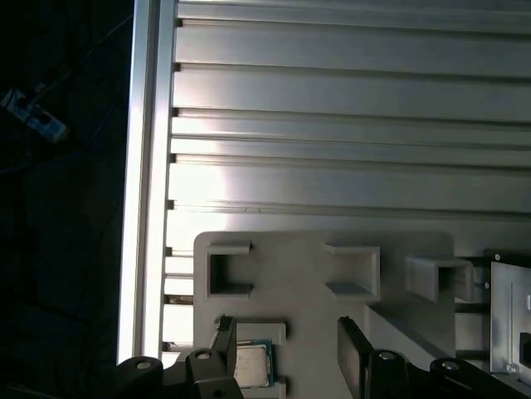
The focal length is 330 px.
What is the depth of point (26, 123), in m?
1.10
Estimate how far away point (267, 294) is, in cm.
27.0
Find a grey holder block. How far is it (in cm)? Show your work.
Location: (428, 274)
Opposite edges: (406, 279), (473, 279)
Size in the image = 473 − 406 = 67 px
Physical size ≈ 4.9 cm
Depth = focal length × physical size ÷ size in the image = 330 × 4.9 ÷ 67 = 24.1 cm
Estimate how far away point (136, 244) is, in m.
0.28
